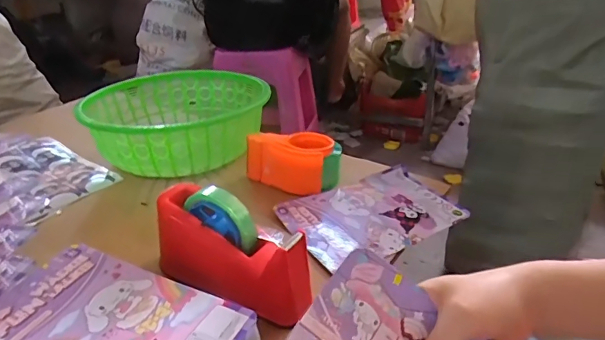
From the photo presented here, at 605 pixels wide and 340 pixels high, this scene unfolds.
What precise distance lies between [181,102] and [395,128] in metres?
1.063

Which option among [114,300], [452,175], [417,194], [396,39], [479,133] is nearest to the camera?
[114,300]

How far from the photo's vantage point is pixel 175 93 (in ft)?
3.145

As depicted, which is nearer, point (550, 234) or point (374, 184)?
point (374, 184)

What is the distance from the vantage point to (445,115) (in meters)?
2.035

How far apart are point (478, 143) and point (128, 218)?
0.683m

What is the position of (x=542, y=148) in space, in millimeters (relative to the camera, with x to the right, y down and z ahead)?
(465, -41, 860)

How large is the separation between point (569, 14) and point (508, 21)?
3.91 inches

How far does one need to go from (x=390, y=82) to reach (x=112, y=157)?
53.82 inches

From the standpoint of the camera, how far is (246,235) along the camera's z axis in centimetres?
49.5

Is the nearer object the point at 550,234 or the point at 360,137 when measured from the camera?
the point at 550,234

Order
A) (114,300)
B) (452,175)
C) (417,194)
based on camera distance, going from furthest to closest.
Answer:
(452,175) → (417,194) → (114,300)

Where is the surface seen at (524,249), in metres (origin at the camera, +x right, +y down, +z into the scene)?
(0.532, 0.189, 1.062)

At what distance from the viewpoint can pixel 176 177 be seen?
747 millimetres

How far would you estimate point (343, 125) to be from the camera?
1.924m

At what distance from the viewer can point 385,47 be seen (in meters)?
2.069

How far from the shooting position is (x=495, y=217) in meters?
0.999

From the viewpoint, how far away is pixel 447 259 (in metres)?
1.152

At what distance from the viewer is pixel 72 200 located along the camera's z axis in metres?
0.712

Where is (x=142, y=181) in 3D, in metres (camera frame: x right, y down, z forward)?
(-0.274, 0.020, 0.761)

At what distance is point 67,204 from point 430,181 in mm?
1176

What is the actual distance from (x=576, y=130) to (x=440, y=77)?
799 mm

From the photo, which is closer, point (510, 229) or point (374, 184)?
point (374, 184)
